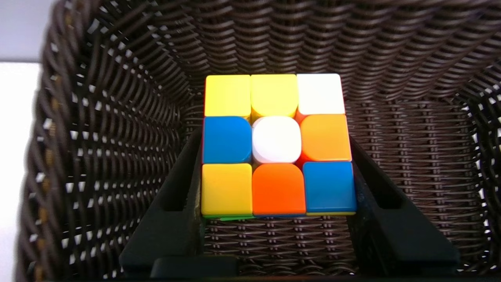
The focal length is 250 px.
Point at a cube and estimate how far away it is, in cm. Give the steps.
Pixel: (276, 145)
Edge pixels: (252, 139), (301, 139)
Span in pixels = 301 - 252 = 49 px
Real span ≈ 1.9 cm
Depth = focal length × real span / span in pixels = 250 × 1.9 / 49 = 9.7 cm
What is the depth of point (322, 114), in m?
0.101
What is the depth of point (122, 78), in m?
0.145
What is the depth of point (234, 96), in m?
0.103
